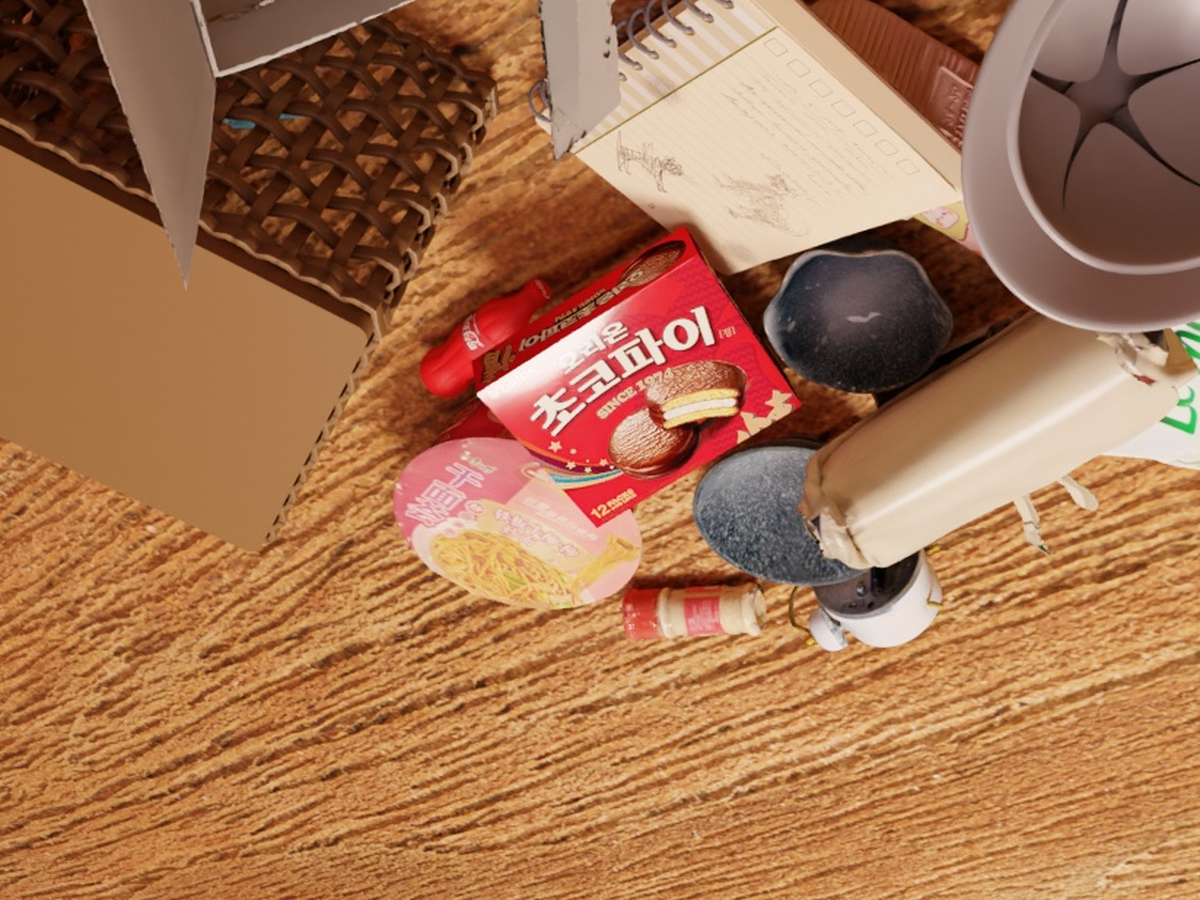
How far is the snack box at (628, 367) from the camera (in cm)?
81.6
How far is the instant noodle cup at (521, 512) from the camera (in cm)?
95.7
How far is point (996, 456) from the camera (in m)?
0.653
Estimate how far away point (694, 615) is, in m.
1.021
